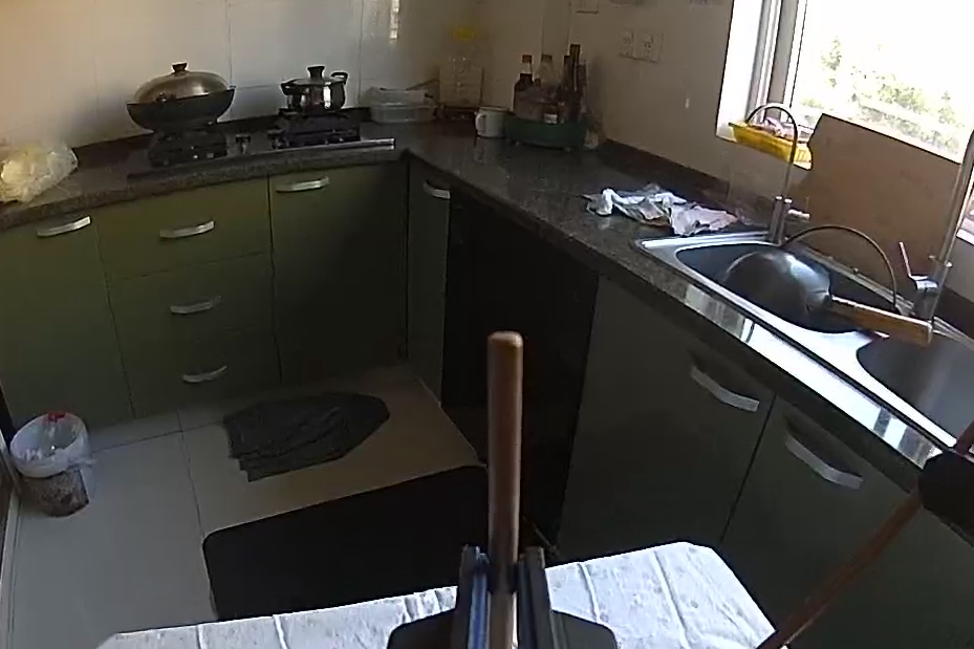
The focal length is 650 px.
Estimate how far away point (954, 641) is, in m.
0.573
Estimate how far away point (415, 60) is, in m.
2.056
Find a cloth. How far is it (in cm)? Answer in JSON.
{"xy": [302, 431], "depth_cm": 186.3}
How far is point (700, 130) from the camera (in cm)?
146.1
